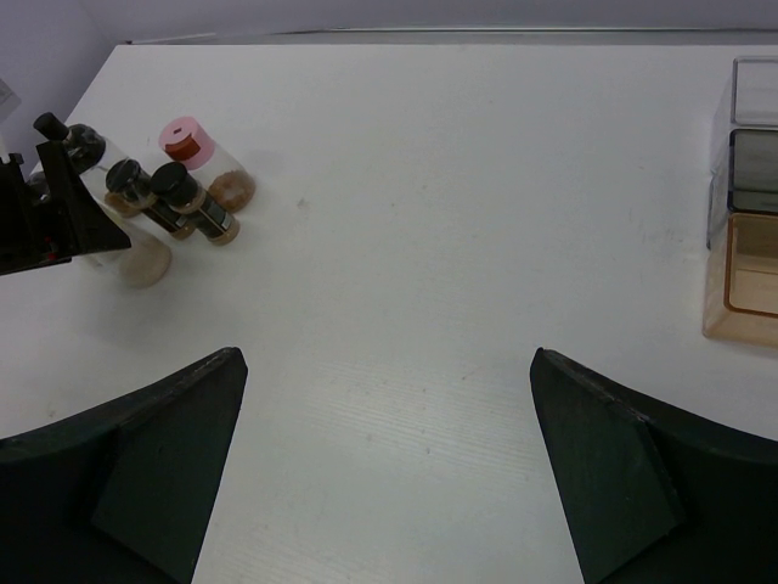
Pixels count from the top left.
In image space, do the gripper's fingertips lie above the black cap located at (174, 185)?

No

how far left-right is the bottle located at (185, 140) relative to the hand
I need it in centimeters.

20 cm to the left

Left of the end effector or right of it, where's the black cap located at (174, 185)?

Left

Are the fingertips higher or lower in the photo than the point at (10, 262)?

Lower

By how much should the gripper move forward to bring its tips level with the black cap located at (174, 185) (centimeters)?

30 cm

